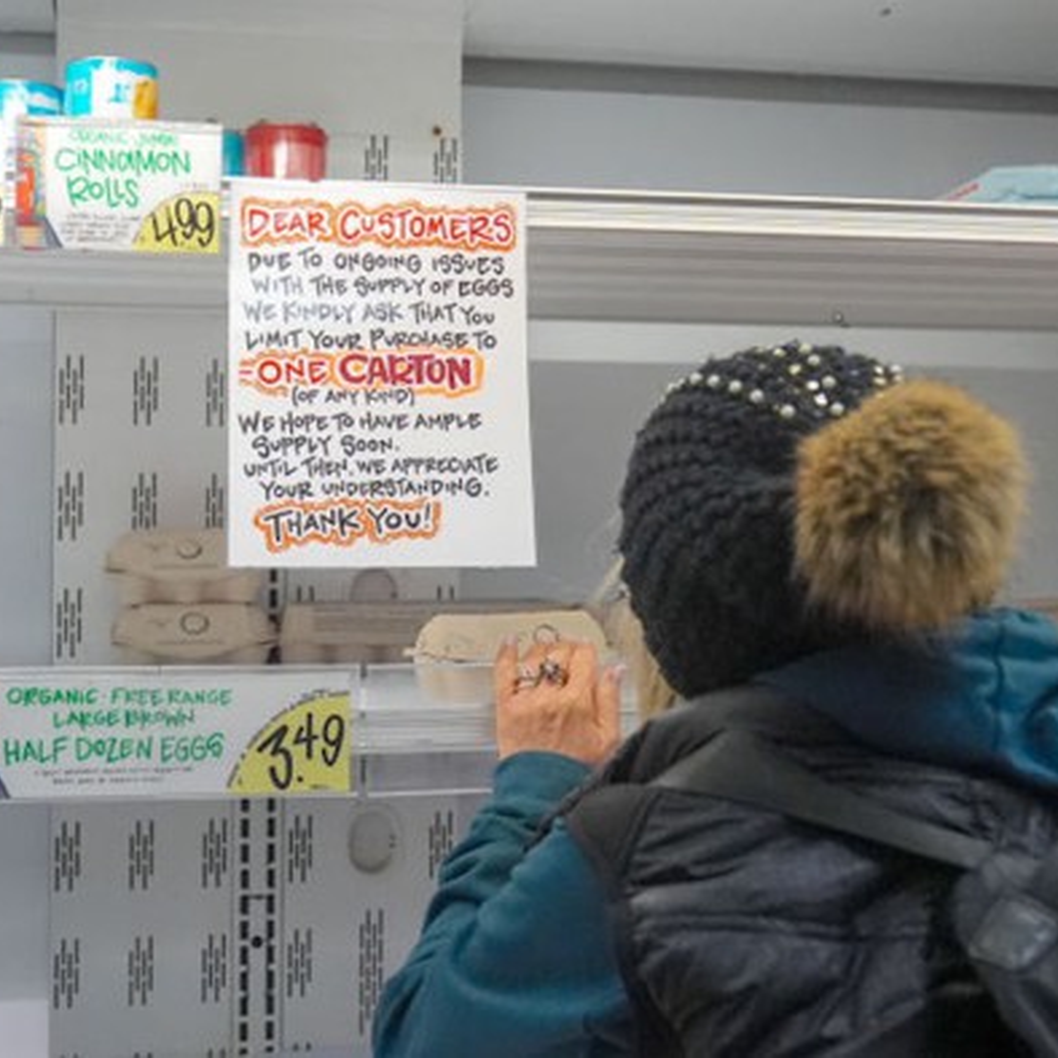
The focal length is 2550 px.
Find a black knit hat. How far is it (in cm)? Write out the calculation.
Position in the image: (809, 511)
Edge pixels: (621, 559), (1019, 457)
Apparent span = √((1019 − 621)² + (559 − 457)²) = 411 px
Actual span ≈ 23.9 cm
Distance from the camera = focal length × actual span ÷ apparent span = 2550 × 23.9 ÷ 411 = 148.3 cm
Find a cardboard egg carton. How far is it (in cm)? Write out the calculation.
Position in the image: (482, 643)
Edge pixels: (414, 664), (600, 624)
Apparent span = √((600 − 414)² + (664 − 624)²) = 190 px
Actual span ≈ 16.0 cm
Distance from the camera = focal length × actual span ÷ apparent span = 2550 × 16.0 ÷ 190 = 214.7 cm
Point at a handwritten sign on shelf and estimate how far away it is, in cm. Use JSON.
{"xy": [157, 734], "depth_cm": 200.6}
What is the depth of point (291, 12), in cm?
239.7
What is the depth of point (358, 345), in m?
2.02
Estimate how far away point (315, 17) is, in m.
2.41
